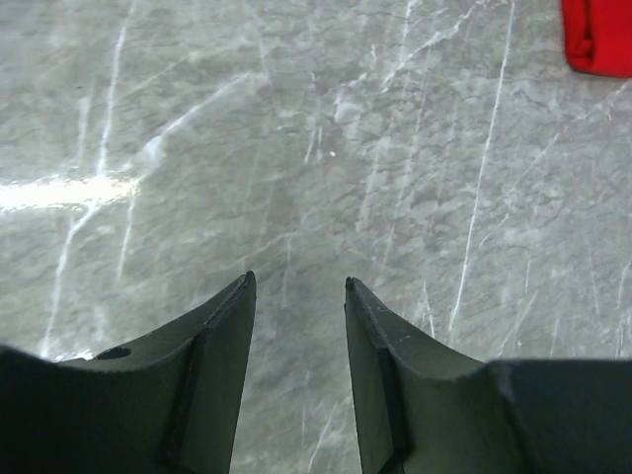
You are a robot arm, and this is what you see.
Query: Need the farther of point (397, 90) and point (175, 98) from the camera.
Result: Point (397, 90)
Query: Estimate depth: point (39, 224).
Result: 21.3 cm
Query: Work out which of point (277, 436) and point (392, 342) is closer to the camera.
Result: Point (392, 342)
